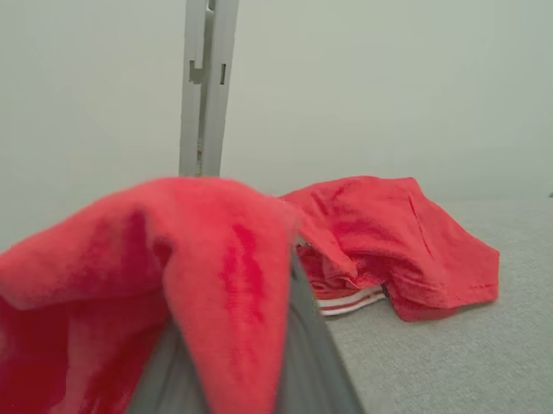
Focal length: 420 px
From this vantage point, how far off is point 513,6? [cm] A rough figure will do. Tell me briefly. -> Maybe 85 centimeters.
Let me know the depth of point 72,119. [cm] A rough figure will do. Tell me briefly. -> Approximately 64 centimeters.
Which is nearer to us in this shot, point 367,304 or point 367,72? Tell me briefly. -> Point 367,304, it seems.
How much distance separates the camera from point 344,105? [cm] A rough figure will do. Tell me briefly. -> Roughly 81 centimeters.
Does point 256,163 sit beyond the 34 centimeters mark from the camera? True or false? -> True
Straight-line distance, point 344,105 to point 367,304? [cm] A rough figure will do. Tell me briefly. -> 50 centimeters
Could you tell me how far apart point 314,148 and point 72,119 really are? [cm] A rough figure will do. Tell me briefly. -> Roughly 45 centimeters.
